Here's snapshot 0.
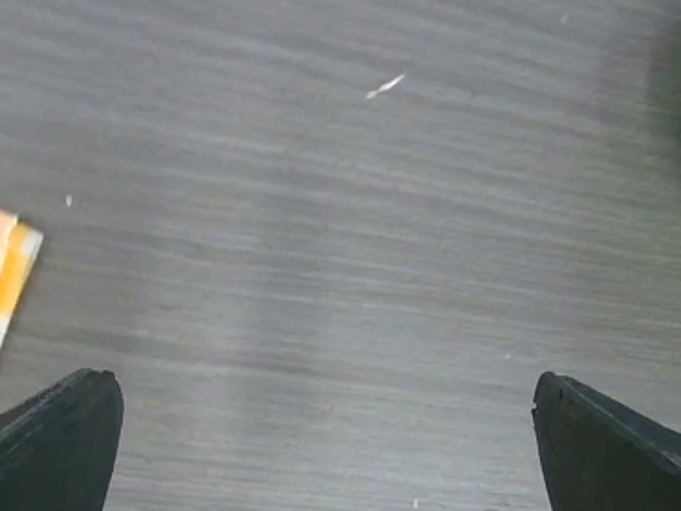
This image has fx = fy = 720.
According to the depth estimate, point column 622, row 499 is 10.4 centimeters from the camera.
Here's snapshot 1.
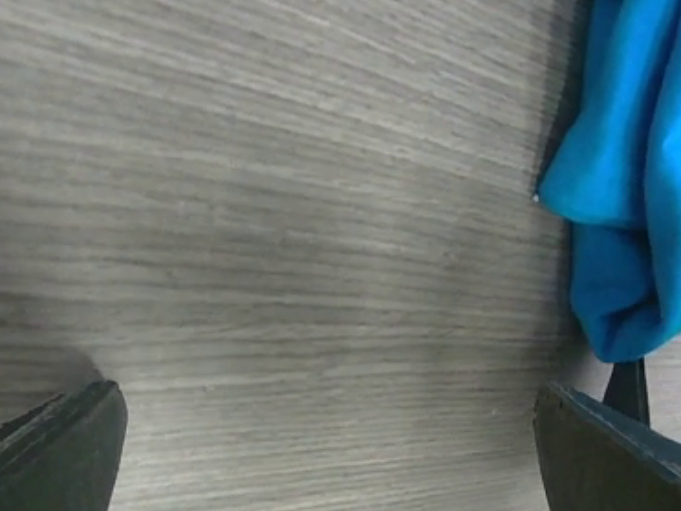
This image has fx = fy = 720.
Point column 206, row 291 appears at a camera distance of 16.1 centimeters.
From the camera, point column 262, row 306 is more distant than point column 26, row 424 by 6.0 centimeters.
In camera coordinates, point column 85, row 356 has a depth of 14.7 centimeters.
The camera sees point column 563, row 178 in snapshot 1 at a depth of 21.6 centimeters.
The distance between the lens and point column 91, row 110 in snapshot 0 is 32.4 centimeters.
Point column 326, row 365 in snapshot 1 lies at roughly 18.9 centimeters from the camera.
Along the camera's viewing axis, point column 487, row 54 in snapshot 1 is 20.0 centimeters out.
